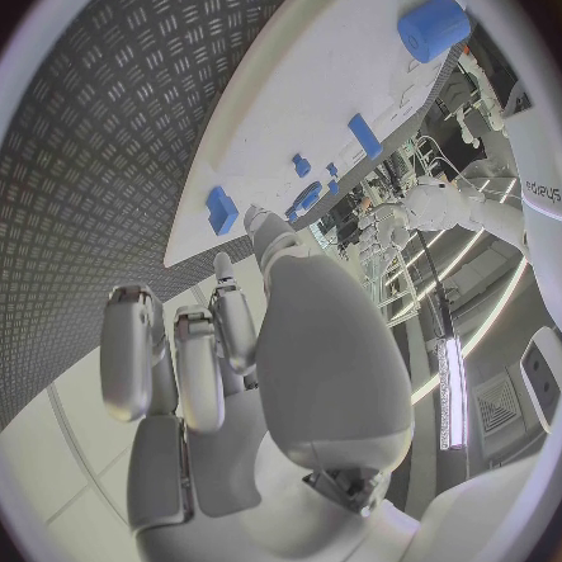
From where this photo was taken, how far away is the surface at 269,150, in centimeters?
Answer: 10.5 cm
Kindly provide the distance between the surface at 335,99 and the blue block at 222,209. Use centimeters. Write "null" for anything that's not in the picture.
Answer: 10.5 cm
